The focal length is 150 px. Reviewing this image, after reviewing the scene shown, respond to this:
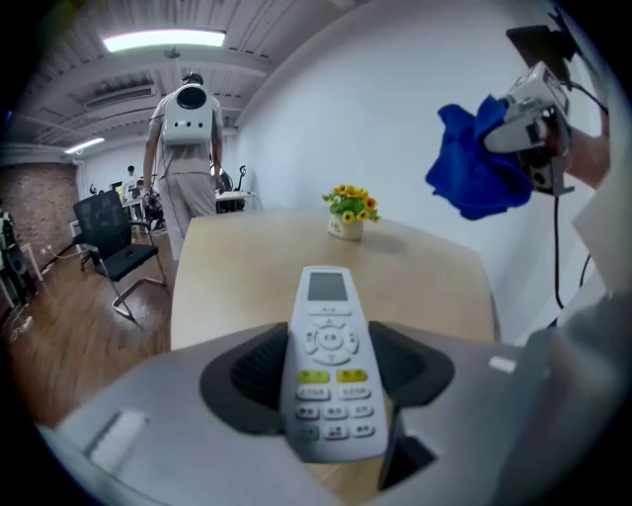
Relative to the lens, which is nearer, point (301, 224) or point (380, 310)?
point (380, 310)

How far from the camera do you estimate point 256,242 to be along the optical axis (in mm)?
391

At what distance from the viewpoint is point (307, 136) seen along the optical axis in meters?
1.28

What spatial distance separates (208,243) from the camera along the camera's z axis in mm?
349

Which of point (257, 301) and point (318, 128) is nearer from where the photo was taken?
point (257, 301)

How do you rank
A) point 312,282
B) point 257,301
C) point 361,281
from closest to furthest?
point 312,282 < point 257,301 < point 361,281

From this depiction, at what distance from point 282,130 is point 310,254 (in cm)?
199.7

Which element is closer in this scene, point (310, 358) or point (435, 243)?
point (310, 358)

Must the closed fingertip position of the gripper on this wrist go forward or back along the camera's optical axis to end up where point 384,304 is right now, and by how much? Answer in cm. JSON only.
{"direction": "forward", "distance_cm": 11.5}

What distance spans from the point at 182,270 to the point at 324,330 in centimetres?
31.4

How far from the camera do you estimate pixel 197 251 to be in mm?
306

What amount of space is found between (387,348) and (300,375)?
0.154 feet

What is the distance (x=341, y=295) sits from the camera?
4.50 inches

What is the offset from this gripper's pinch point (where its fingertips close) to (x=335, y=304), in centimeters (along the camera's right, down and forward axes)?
(0.3, -1.3, -0.3)

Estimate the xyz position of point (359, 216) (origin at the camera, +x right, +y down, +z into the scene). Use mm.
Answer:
(112, -97, 407)

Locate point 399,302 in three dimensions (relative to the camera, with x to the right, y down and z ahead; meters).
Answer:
(0.135, 0.089, 0.230)

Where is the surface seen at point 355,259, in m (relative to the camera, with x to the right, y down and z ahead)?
(0.088, 0.021, 0.361)

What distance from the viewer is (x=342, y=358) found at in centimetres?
7.1

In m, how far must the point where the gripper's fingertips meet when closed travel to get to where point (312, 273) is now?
0.04

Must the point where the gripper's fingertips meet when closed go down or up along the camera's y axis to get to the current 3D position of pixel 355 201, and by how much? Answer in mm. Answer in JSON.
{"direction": "up", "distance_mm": 203}

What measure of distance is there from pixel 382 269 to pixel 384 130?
95.2 centimetres

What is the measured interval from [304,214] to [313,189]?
29.16 inches

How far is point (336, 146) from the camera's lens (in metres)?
1.07

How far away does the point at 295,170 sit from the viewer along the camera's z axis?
60.14 inches

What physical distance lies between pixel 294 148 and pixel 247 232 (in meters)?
1.49

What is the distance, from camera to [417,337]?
0.200 ft

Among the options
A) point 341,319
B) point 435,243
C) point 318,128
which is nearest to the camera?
point 341,319
